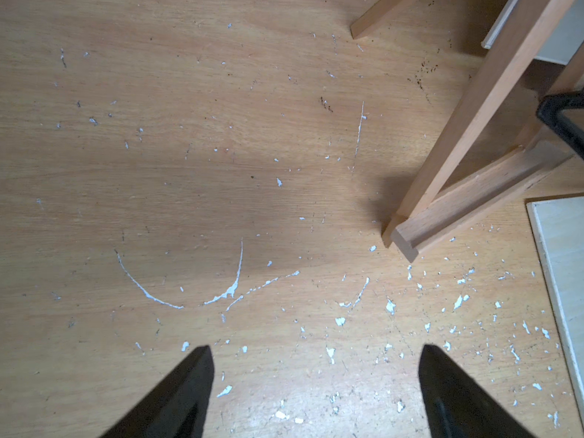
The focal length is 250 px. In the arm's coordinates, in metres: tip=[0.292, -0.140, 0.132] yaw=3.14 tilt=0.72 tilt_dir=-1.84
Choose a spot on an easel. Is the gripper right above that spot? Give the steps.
Easel: pixel (486, 104)
Where the gripper would land: (278, 315)
Gap right in the image: about 0.101 m
Gap up in the image: about 0.117 m
Image right, in the arm's axes = (cos(yaw), sin(yaw)) = (cos(3.14), sin(3.14)) = (-1.000, 0.002)
Image up, in the arm's axes = (-sin(yaw), cos(yaw)) = (-0.002, -1.000)
Move = gap right * image right + gap up * image up = 0.101 * (-1.000, 0.002) + 0.117 * (-0.002, -1.000) = (-0.101, -0.117) m
Target = tip + move = (0.292, -0.140) + (-0.101, -0.117) = (0.191, -0.257) m
Distance to move = sqrt((-0.101)^2 + (-0.117)^2) = 0.155 m
Lined up (within 0.02 m)? 0.155 >= 0.02, so no
